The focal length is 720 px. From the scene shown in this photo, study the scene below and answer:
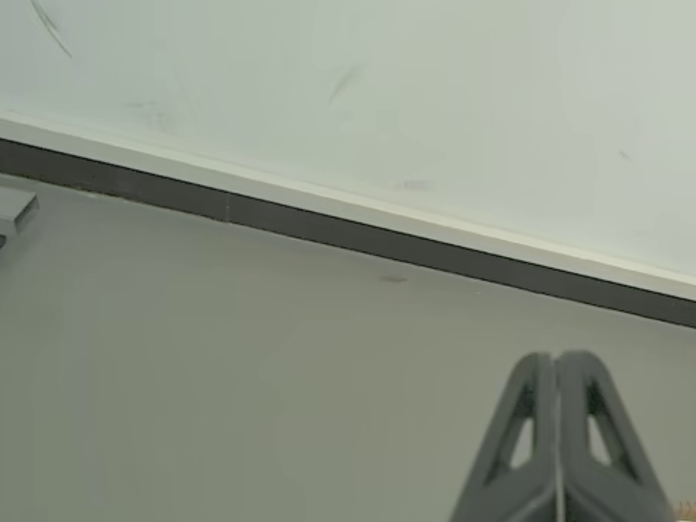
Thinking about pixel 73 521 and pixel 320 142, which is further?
pixel 320 142

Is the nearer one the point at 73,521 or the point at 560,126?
the point at 73,521

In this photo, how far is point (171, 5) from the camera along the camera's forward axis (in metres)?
0.721

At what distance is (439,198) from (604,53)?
0.760 ft

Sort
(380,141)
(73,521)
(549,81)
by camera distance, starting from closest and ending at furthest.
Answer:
(73,521) → (549,81) → (380,141)

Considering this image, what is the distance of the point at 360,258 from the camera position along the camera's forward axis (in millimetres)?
834

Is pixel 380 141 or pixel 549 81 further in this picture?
pixel 380 141

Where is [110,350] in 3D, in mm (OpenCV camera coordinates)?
(-204, 81, 700)

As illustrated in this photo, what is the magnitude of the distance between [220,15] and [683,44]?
42.5 centimetres

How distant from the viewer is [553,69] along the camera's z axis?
662 mm

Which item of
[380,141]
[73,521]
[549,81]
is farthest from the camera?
[380,141]

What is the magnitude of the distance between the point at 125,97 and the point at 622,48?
19.24 inches

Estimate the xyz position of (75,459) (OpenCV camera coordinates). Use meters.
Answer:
(-0.206, 0.155, 0.610)

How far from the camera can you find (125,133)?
818 mm

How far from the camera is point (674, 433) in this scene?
67.5cm

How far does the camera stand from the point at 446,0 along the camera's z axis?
0.651m

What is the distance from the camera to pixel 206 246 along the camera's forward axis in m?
0.821

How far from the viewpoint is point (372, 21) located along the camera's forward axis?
68.1 centimetres

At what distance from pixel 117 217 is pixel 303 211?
0.190 meters

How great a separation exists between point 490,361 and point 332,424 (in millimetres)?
181

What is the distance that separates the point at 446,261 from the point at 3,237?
0.425m

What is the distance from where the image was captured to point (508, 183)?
0.748m

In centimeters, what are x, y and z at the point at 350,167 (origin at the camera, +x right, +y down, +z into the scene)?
(0.5, -9.8, 78.3)
